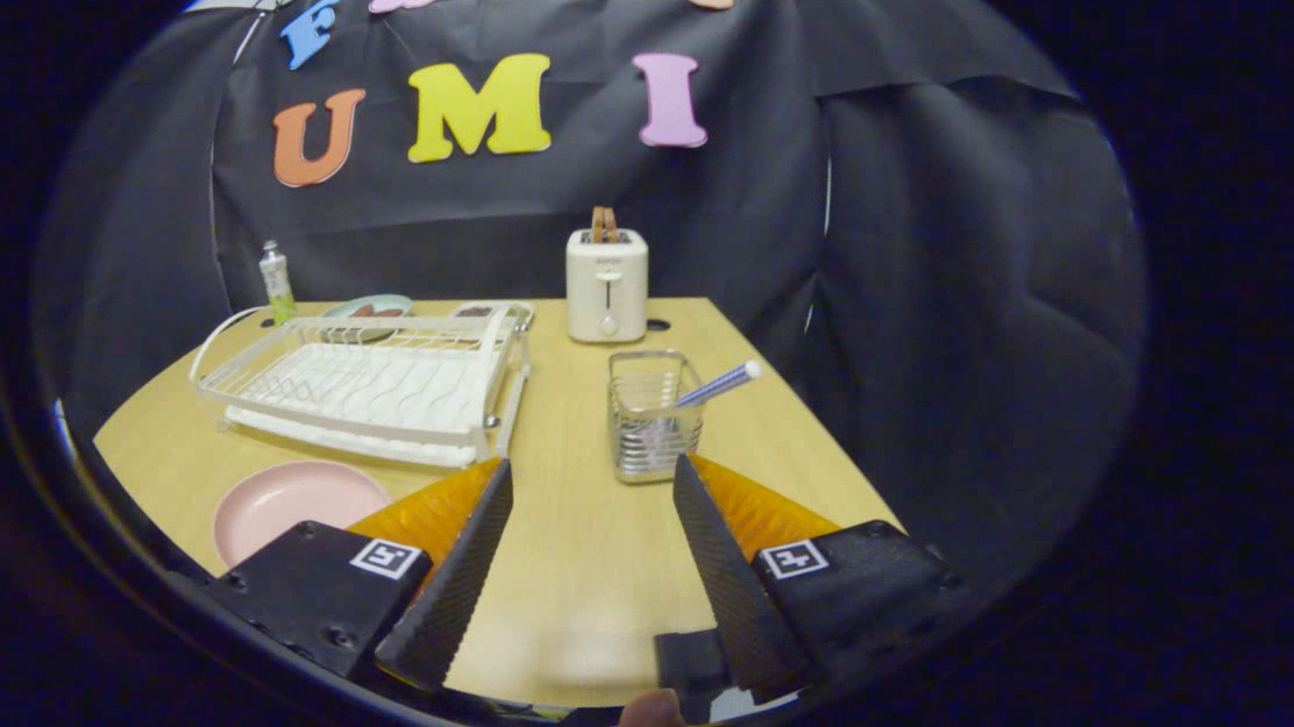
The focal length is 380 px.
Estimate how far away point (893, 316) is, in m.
0.619
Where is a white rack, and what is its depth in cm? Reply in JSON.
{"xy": [367, 385], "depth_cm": 42.3}
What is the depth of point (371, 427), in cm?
25.5
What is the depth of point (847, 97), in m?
0.598
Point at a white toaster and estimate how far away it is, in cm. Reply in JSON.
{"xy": [604, 263], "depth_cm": 52.3}
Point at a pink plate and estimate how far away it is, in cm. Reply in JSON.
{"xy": [310, 490], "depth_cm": 23.0}
